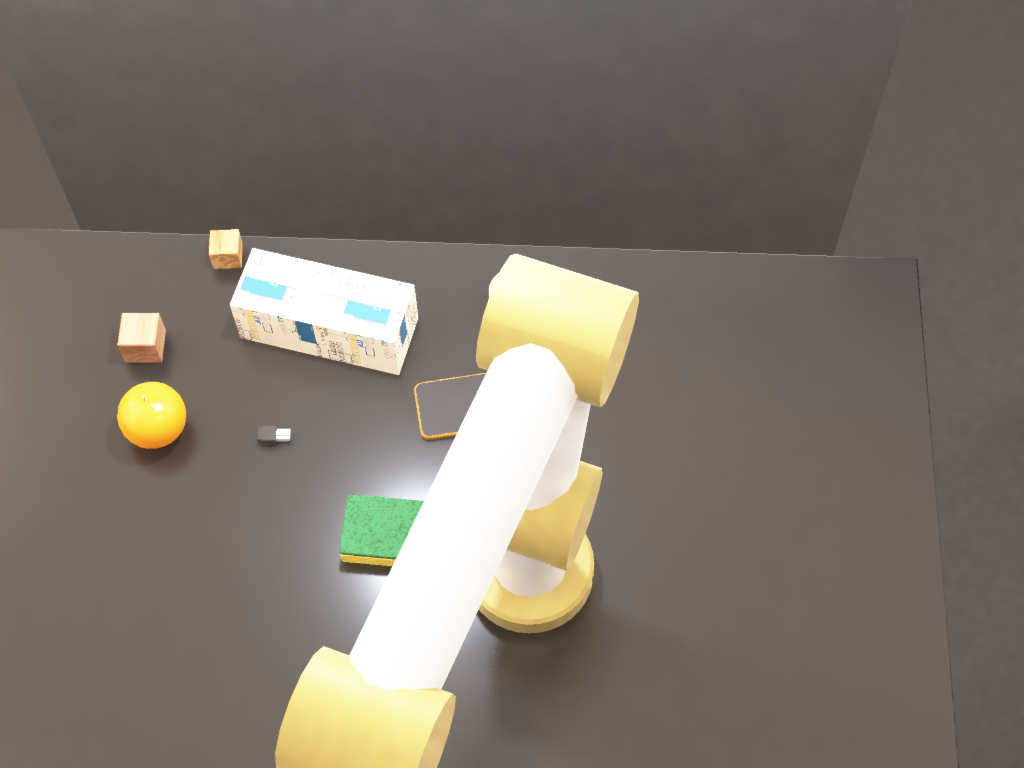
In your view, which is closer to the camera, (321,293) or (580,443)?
(580,443)

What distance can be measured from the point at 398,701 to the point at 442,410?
0.59 meters

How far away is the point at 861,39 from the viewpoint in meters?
2.09

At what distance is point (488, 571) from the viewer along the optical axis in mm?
1308

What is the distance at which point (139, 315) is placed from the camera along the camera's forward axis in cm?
182.0

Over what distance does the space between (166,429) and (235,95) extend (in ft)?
2.23

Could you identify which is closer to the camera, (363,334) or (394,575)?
(394,575)

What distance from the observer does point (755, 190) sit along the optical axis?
2.40 meters

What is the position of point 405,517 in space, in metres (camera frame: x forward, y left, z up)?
(1.720, 0.112, -0.141)

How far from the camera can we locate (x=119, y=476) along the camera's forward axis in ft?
5.82

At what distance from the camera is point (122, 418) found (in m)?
1.75

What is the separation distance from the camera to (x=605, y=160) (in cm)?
235.2

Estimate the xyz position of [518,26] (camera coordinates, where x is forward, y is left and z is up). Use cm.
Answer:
(210.1, -0.8, 46.1)

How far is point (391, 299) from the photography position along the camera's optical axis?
1.79 metres

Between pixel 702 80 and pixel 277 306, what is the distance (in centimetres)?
72.2

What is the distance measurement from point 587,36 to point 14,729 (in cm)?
110.3

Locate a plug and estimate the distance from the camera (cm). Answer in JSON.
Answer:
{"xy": [272, 435], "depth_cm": 178.2}

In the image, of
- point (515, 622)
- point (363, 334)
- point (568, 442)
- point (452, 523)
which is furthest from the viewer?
point (363, 334)
